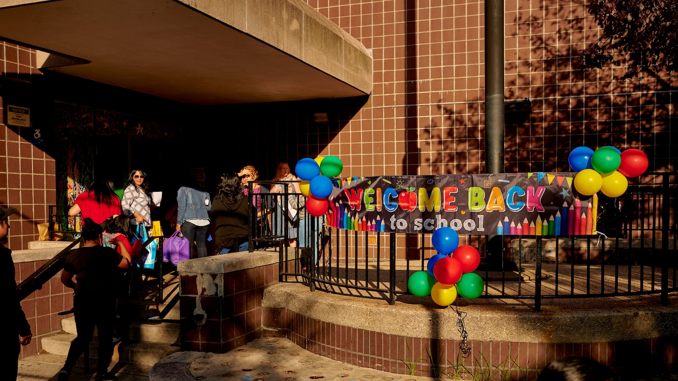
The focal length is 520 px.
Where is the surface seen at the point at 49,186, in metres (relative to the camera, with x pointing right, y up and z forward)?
(-4.57, 0.06, 8.25)

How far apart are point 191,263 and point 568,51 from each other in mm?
7993

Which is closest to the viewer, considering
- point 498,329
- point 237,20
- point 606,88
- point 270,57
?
point 498,329

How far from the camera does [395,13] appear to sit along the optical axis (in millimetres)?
10688

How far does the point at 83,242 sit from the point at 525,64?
8.27 m

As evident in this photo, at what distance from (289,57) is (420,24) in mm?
3953

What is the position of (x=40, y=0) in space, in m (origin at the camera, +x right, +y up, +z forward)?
(-2.90, 1.85, 5.07)

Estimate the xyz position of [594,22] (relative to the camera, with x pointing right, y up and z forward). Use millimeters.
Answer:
(4750, 3126, 9719)

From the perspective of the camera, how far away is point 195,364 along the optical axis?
5.34 m

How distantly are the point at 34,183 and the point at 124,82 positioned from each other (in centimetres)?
229

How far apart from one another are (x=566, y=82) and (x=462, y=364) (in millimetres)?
6979

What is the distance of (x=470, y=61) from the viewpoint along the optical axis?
1030 centimetres

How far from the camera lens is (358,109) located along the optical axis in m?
11.0

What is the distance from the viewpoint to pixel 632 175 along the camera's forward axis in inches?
196

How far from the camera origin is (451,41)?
10.4 meters

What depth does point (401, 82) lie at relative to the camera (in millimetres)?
10688

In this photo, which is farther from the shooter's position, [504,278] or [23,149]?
[23,149]

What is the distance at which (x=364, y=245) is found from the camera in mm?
11211

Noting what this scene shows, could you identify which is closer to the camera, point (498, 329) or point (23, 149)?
point (498, 329)

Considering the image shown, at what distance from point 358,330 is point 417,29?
7.18 metres

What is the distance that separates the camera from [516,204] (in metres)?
5.00

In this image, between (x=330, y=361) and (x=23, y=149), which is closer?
(x=330, y=361)

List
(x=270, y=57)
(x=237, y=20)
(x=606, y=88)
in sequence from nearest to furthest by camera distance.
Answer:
1. (x=237, y=20)
2. (x=270, y=57)
3. (x=606, y=88)
